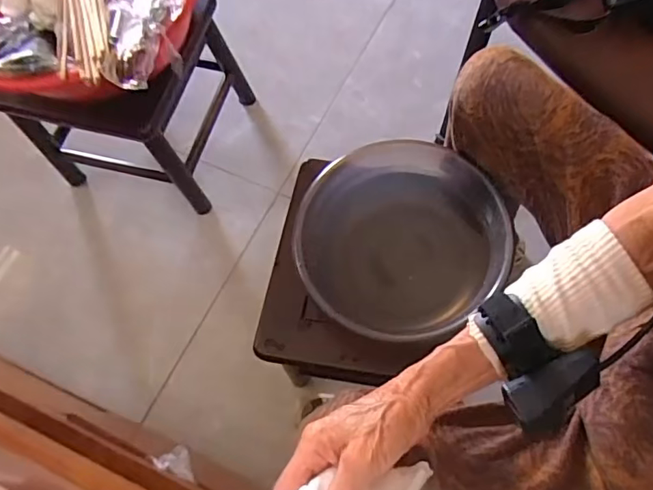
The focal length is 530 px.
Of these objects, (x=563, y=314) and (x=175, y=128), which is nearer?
(x=563, y=314)

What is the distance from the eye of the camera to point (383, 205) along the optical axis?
646 millimetres

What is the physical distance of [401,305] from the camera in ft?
2.038

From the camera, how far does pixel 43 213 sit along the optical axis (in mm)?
1056

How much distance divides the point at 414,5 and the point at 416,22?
5.2 cm

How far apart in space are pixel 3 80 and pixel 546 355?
65.8cm

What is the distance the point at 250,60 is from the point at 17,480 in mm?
884

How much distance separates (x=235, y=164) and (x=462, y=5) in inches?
24.85

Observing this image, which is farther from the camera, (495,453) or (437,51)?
(437,51)

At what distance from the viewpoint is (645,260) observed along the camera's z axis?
0.345 meters

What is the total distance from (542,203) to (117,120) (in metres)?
0.583

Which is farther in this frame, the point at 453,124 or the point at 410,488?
the point at 453,124

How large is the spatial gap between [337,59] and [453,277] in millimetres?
660

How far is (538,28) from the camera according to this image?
0.574 meters

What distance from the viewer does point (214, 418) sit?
0.898 meters

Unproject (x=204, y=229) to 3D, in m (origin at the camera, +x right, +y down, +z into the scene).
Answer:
(-0.214, -0.027, 0.995)

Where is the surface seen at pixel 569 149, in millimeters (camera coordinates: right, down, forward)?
(237, -94, 488)

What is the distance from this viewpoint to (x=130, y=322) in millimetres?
957

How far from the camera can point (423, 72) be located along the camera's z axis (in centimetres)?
107.2

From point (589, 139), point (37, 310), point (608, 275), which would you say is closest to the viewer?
point (608, 275)

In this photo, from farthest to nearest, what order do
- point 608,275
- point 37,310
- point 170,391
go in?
point 37,310, point 170,391, point 608,275

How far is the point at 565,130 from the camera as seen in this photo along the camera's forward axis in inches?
19.24

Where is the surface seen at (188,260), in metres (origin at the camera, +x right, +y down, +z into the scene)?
(-0.239, 0.026, 0.982)
